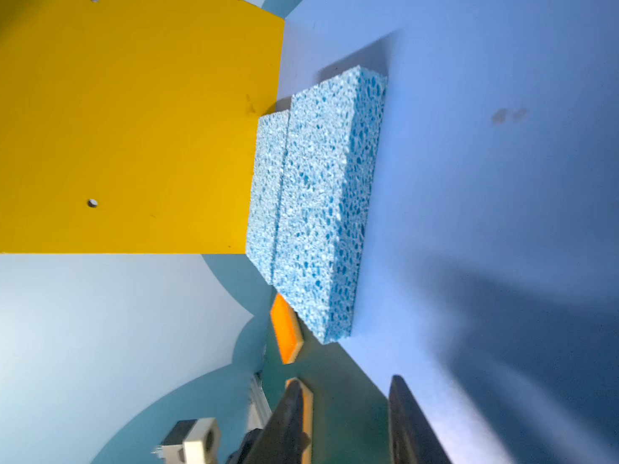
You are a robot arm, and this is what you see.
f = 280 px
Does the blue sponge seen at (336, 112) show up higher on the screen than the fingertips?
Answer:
Yes.
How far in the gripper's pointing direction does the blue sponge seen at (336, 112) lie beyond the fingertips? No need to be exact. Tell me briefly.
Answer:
8 cm or so.
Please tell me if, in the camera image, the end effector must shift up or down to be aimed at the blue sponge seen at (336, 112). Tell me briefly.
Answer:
Up in the wrist-cam view.
